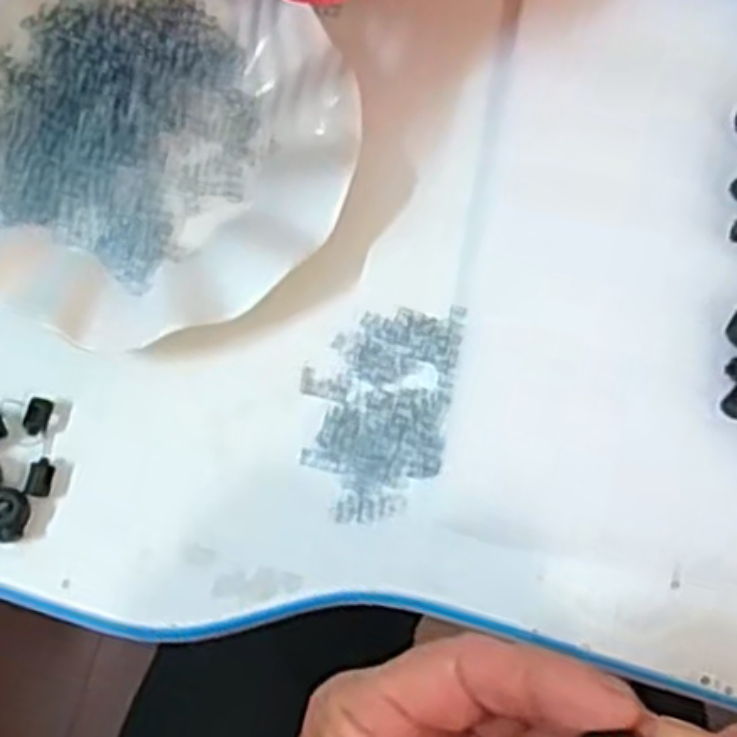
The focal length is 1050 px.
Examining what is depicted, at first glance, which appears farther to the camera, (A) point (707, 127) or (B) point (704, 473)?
(A) point (707, 127)

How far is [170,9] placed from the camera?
0.455 metres

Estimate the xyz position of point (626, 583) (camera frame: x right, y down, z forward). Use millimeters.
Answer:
(95, 79, 404)

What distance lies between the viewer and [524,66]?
1.535ft

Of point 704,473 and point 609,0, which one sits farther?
point 609,0

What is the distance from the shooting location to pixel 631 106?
456 mm

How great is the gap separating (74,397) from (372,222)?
14.4cm

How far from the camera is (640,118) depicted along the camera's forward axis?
45.4cm

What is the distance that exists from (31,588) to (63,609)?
15 mm

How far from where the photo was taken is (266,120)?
45.3 centimetres

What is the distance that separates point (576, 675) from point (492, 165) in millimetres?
245

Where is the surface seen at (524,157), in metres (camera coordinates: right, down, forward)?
(0.067, -0.092, 0.454)

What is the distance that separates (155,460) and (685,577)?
0.206 metres

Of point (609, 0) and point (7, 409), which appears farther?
point (609, 0)

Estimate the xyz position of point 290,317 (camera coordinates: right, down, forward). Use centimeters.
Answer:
(-3.3, -2.2, 43.2)

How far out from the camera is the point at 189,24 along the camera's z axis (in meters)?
0.457

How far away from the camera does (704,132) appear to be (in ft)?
1.476

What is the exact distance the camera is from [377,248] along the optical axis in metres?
0.444

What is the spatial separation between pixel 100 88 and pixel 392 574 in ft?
0.774

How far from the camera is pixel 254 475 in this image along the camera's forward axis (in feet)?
1.347

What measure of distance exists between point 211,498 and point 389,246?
0.422 feet
